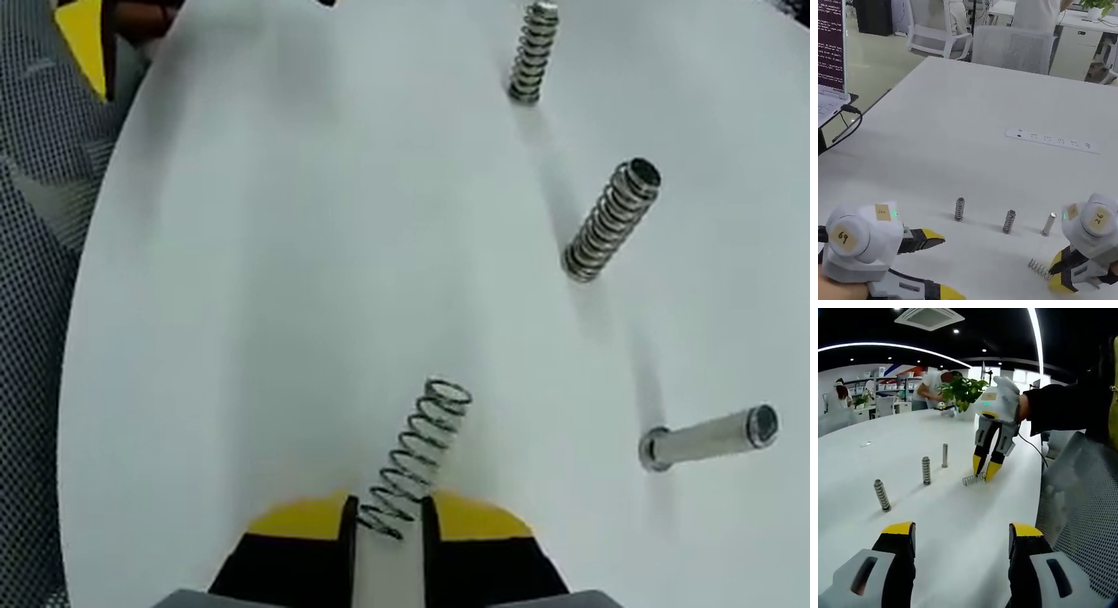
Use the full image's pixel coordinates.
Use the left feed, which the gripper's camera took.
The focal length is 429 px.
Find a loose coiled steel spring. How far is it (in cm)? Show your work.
Position in the image: (419, 448)
Endpoints: (393, 446), (439, 469)
Apparent size = √((439 - 393)² + (469 - 446)²) = 51 px
Physical size ≈ 1.7 cm
Distance = focal length · physical size / apparent size = 429 · 1.7 / 51 = 14.3 cm
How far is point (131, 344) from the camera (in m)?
0.15
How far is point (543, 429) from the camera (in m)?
0.13
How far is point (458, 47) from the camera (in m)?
0.21
